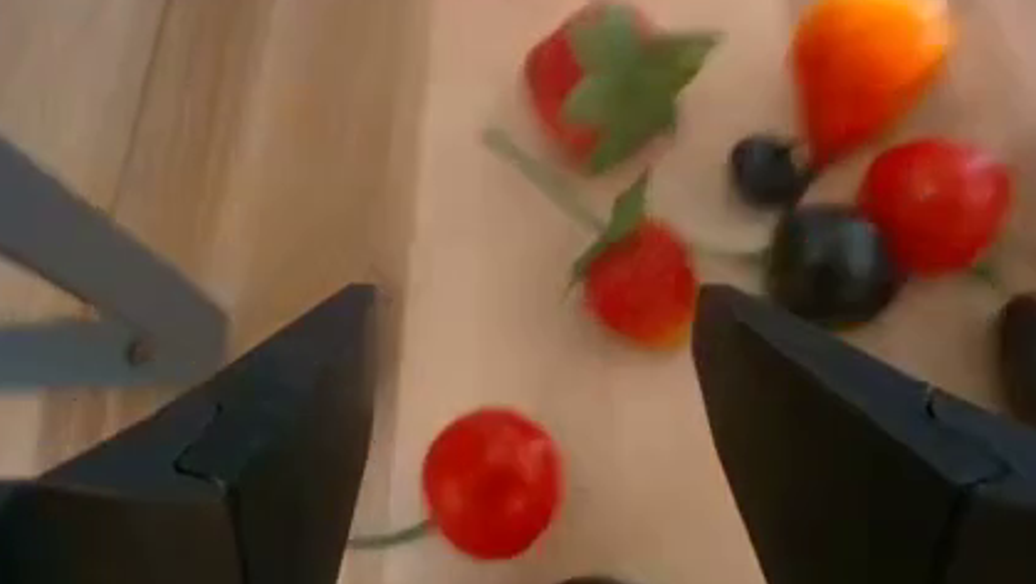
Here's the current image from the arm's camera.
Looking at the gripper camera image, is the red round fruit near column 490, row 466 wider than 5 cm?
no

In camera terms, the target is the red round fruit near column 490, row 466: what left/right, up/down and forward/back move should the thin green stem near column 386, row 543 make to get there?
2.0 cm right / 1.9 cm up / 1.2 cm back

